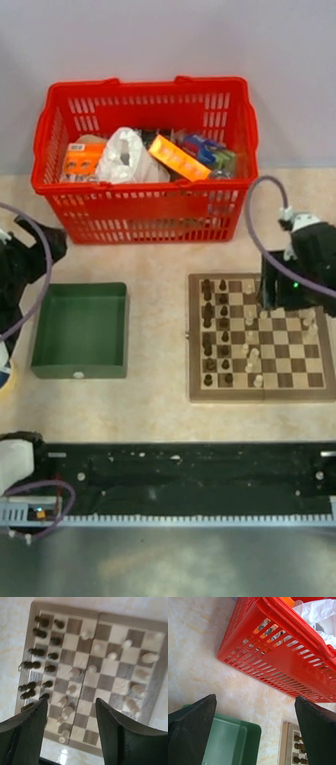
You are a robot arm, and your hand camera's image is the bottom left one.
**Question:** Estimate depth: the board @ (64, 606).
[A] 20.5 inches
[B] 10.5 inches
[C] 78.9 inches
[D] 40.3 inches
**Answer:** B

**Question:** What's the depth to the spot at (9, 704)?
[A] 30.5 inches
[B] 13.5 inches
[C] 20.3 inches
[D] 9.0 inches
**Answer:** B

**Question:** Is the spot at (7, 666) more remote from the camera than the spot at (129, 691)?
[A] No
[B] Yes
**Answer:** B

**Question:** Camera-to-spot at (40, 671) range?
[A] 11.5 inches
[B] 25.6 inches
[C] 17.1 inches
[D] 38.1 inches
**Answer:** A

